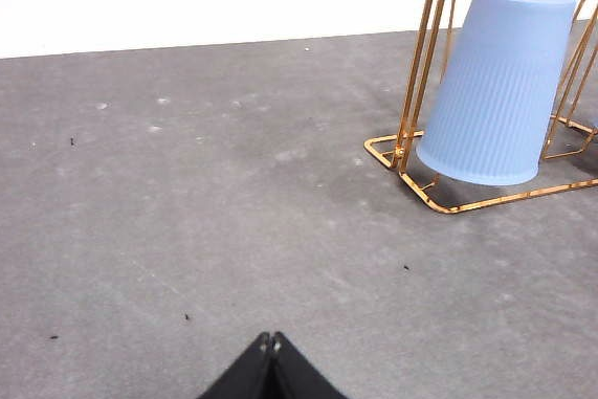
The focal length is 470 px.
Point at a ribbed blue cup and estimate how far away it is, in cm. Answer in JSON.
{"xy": [485, 135], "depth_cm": 30.0}
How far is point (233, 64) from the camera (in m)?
0.617
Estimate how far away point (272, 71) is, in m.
0.599
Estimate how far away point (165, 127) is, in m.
0.469
